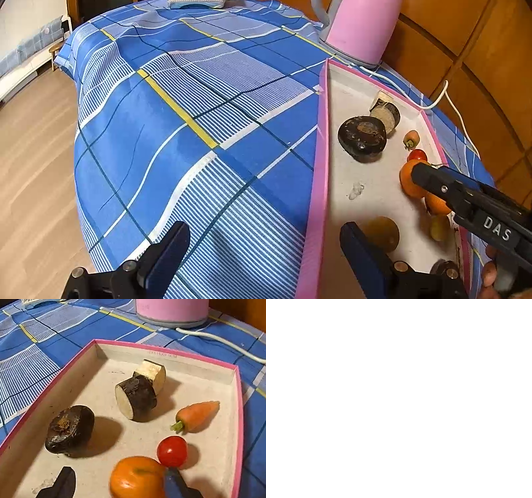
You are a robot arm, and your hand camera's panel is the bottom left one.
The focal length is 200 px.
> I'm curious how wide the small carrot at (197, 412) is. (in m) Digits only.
0.021
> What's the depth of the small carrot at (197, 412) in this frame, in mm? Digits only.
169
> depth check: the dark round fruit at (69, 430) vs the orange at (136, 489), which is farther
dark round fruit
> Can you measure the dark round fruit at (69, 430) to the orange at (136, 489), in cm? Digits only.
7.2
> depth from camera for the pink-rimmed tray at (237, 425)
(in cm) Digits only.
14.7
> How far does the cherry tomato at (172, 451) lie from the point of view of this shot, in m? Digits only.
0.144
